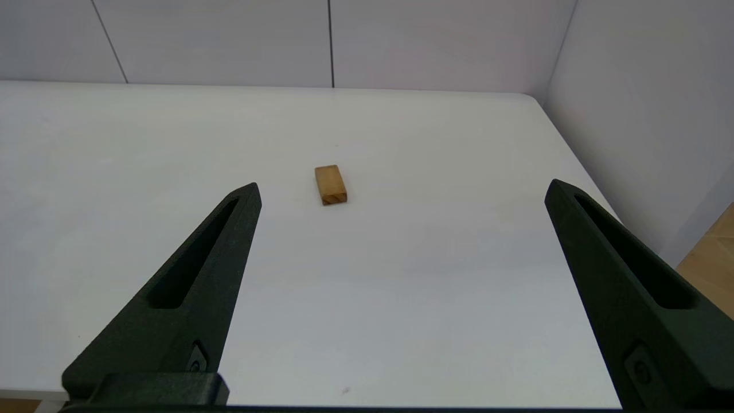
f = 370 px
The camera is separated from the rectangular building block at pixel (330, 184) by 42.6 cm.
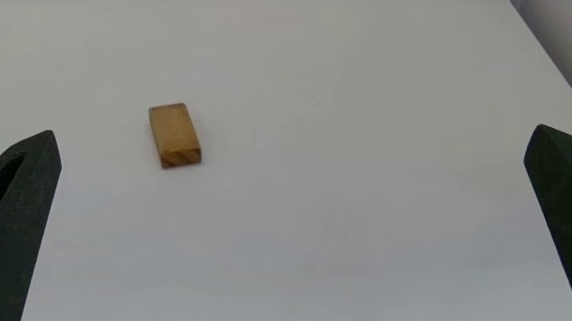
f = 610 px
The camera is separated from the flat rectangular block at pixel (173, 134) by 42.3 cm.
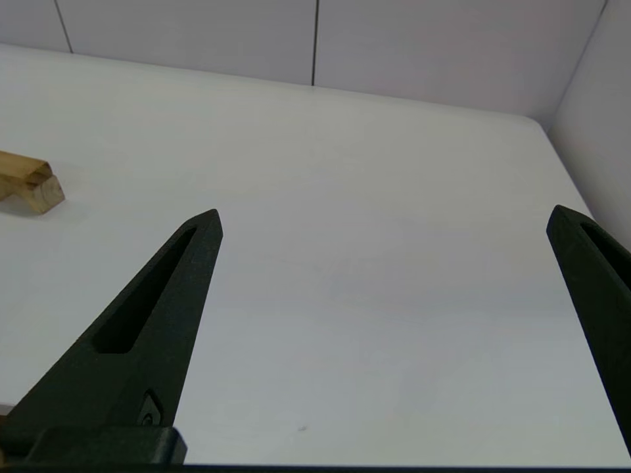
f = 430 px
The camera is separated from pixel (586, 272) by 9.9 cm.
